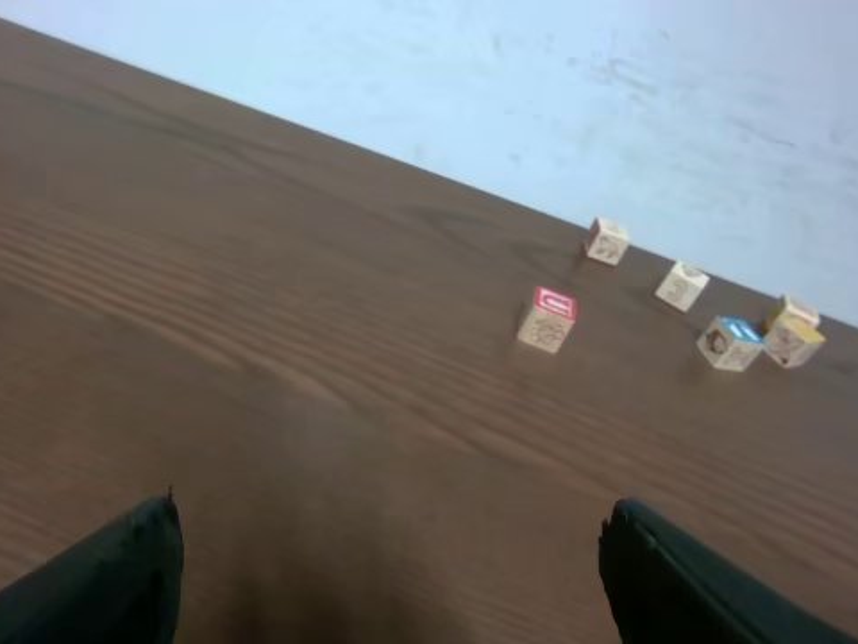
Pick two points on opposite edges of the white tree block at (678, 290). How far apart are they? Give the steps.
True size ≈ 3.8 cm
Opposite edges: (670, 305), (694, 267)
Size in the image = √((694 − 670)² + (305 − 267)²) = 45 px
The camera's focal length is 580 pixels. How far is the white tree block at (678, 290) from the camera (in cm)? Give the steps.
Distance = focal length × true size ÷ size in the image = 580 × 3.8 ÷ 45 = 49.0 cm
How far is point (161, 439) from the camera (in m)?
0.260
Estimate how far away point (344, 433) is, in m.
0.293
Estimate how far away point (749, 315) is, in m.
0.539
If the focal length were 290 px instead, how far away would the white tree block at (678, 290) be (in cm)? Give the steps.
Distance = focal length × true size ÷ size in the image = 290 × 3.8 ÷ 45 = 24.5 cm
